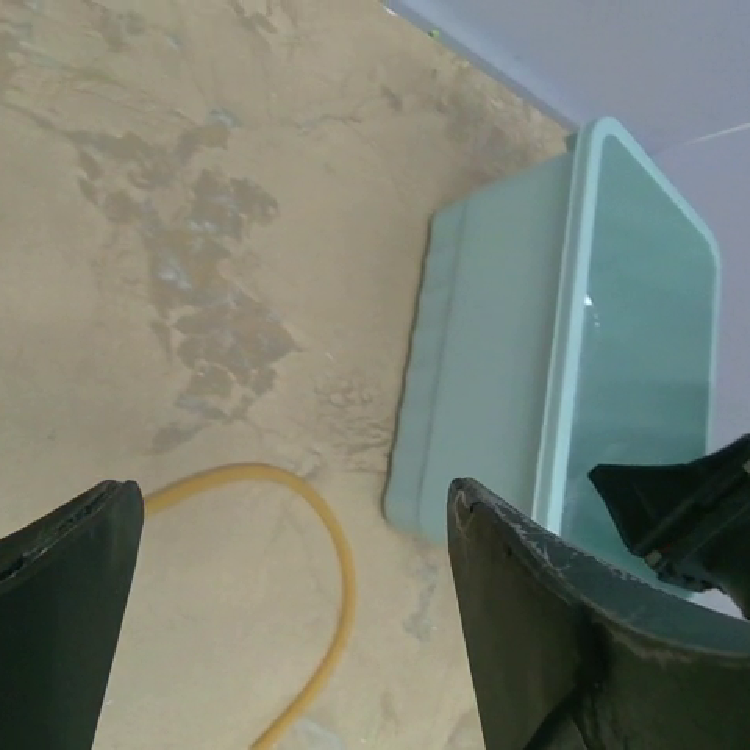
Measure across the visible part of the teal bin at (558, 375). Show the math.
Actual span ~ 22.9 cm
Opposite edges: (418, 311), (713, 362)
Span in the image = sqrt((713 - 418)**2 + (362 - 311)**2) = 299 px
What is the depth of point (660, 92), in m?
0.66
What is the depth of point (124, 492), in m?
0.13
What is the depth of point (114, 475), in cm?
34.3
